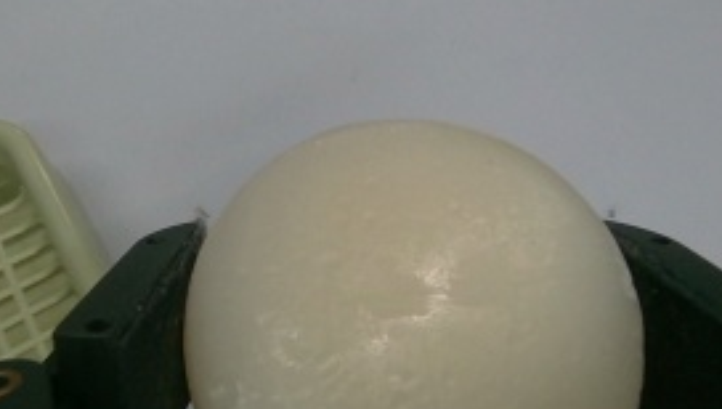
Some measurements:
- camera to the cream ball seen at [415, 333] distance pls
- 6.9 cm
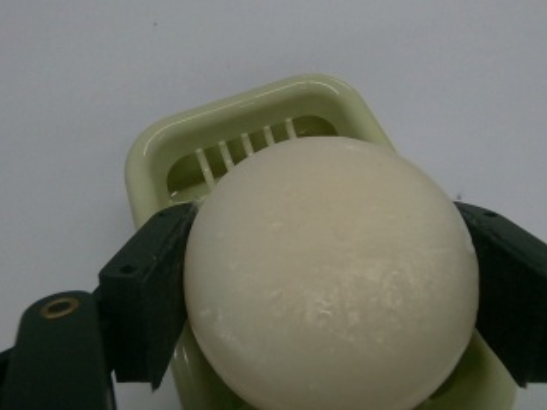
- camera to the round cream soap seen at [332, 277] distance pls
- 6.9 cm
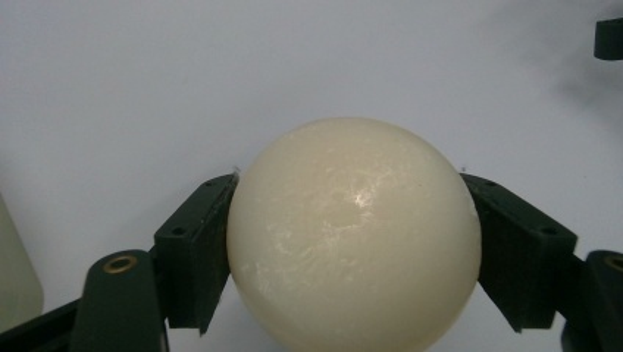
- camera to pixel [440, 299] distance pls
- 6.9 cm
